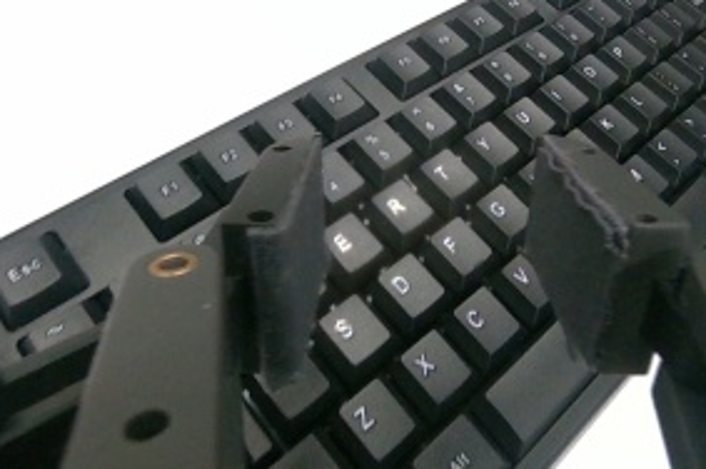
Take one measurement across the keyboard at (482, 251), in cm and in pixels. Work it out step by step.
Actual span ~ 13.4 cm
Edges: (379, 45), (575, 435)
Span in the image = sqrt((575 - 379)**2 + (435 - 45)**2) = 436 px
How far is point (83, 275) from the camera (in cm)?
13.0
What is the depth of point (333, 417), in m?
0.123
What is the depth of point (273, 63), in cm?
19.9
